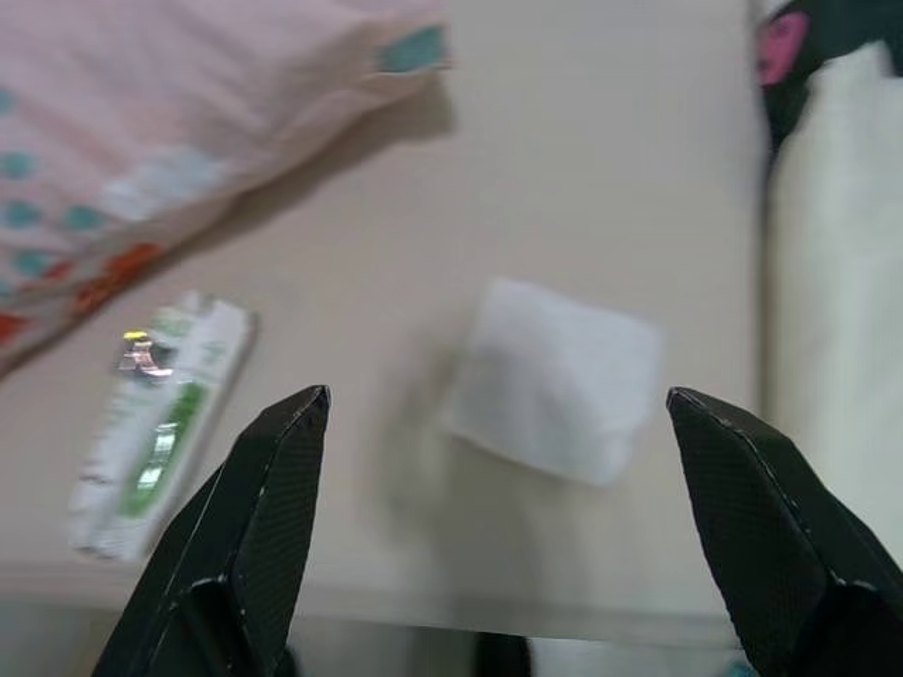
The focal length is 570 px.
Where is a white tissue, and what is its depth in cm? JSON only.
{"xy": [556, 384], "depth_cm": 30.4}
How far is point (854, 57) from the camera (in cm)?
33.3
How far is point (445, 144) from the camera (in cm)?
37.2
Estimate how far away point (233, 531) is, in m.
0.07
